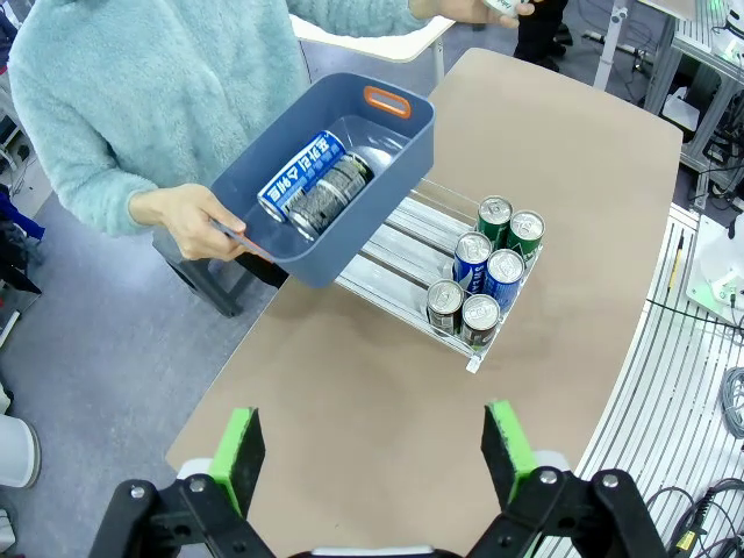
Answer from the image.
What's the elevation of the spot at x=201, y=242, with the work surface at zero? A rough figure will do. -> 26 cm
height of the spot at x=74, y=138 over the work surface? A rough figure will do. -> 38 cm
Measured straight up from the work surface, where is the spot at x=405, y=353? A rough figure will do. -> 0 cm
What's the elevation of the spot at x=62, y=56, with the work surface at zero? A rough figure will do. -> 50 cm
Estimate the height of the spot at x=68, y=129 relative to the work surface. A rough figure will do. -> 40 cm
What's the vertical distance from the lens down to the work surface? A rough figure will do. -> 66 cm
